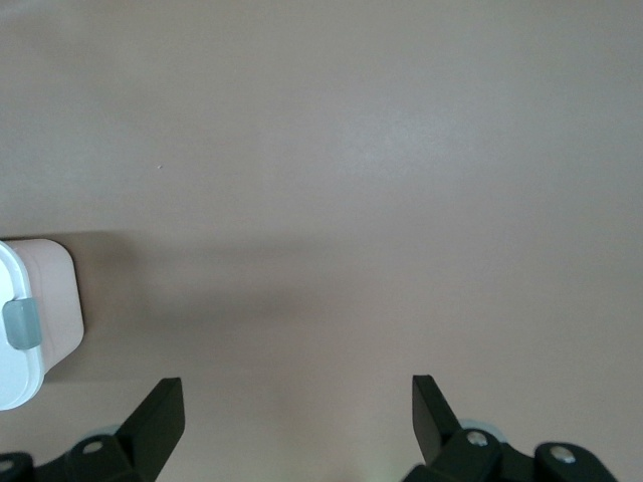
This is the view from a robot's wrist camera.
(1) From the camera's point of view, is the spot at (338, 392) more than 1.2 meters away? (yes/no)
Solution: No.
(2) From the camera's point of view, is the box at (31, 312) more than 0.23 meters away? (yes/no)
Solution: Yes.
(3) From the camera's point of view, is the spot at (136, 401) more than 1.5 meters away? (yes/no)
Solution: No.
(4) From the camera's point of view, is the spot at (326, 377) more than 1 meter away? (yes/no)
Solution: No.
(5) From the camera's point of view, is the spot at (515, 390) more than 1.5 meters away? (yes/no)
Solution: No.
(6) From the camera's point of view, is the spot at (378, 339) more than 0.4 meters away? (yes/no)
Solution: Yes.
